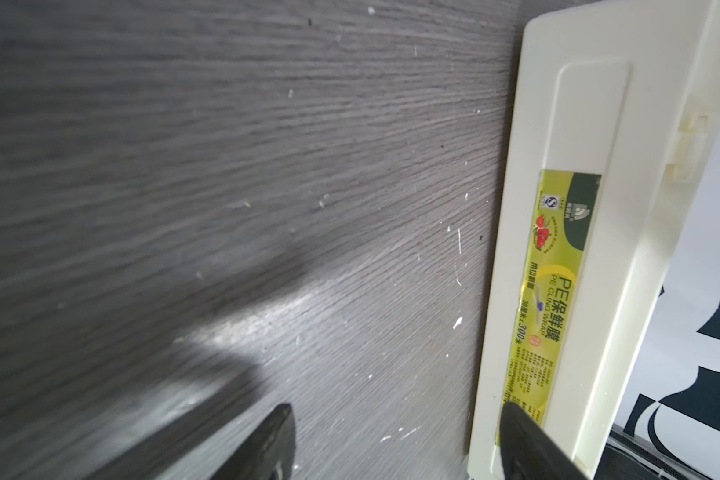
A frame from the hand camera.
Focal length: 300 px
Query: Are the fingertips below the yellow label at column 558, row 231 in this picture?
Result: Yes.
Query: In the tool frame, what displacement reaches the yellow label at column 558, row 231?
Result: Using the gripper's own axes, the move from the fingertips to the yellow label at column 558, row 231 is 9.0 centimeters to the right, 2.7 centimeters up and 8.3 centimeters forward.
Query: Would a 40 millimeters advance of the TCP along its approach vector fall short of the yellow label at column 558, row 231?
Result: Yes
